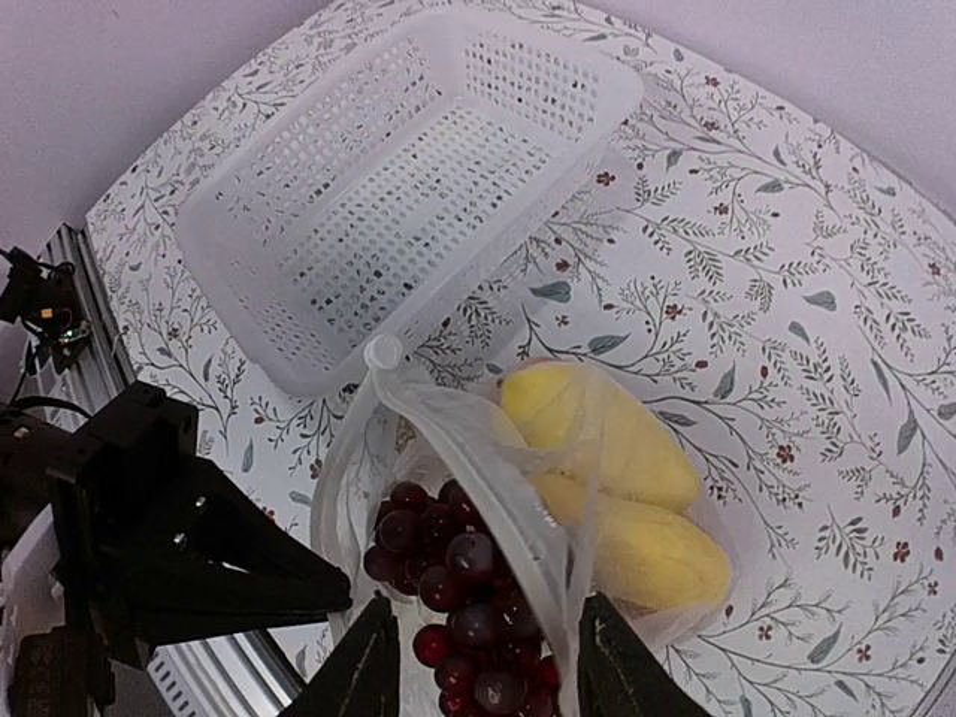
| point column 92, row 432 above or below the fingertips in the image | Above |
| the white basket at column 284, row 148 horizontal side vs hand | Left |
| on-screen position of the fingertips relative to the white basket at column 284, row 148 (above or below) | Below |
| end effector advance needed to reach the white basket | 40 cm |
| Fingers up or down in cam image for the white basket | Up |
